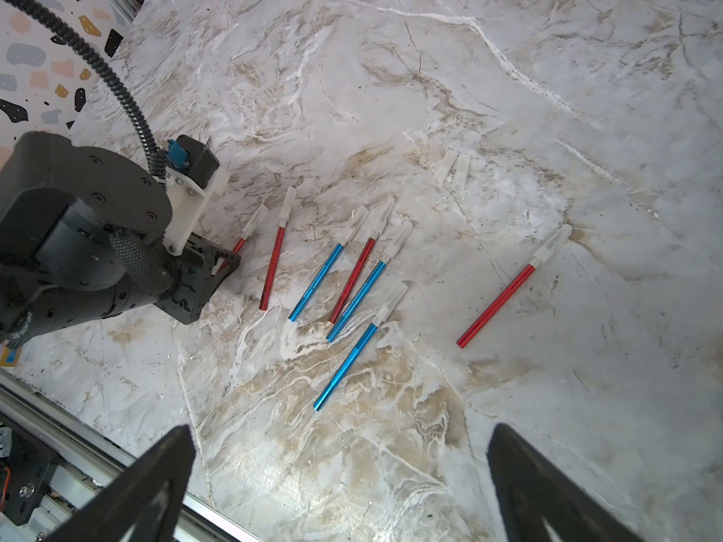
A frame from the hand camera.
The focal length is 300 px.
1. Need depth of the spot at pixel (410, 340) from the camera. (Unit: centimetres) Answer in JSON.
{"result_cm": 29.5}
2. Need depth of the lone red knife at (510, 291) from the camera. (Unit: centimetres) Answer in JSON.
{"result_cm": 28.4}
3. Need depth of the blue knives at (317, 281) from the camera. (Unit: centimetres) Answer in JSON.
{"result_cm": 32.8}
